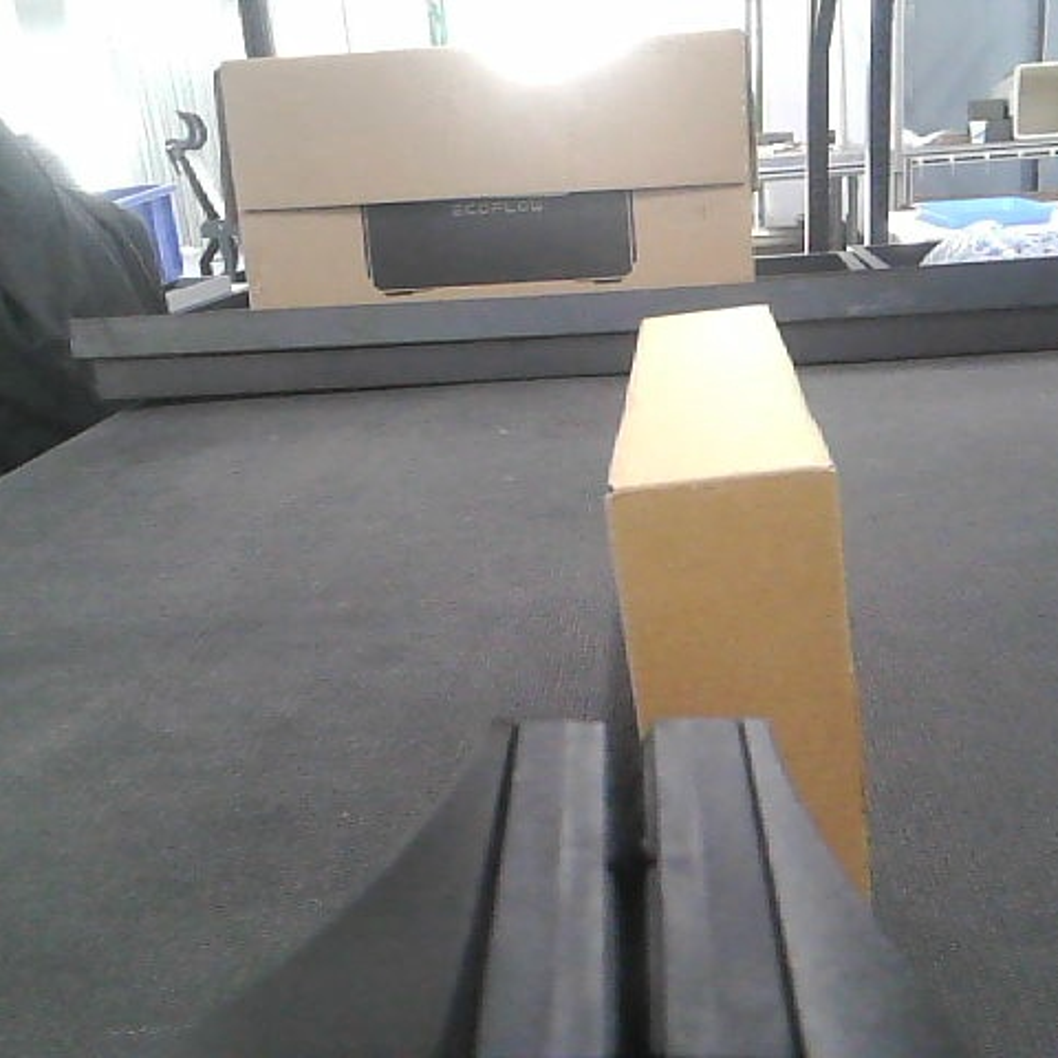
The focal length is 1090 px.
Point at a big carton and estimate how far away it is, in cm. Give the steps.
Location: (483, 195)
Opposite edges: (234, 188), (749, 155)
Apparent size = √((749 - 234)² + (188 - 155)²) = 516 px
Actual size ≈ 45.8 cm
Depth = focal length × actual size / apparent size = 1090 × 45.8 / 516 = 96.7 cm
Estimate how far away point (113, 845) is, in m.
0.384
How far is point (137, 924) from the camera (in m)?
0.344
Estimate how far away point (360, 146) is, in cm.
96.2
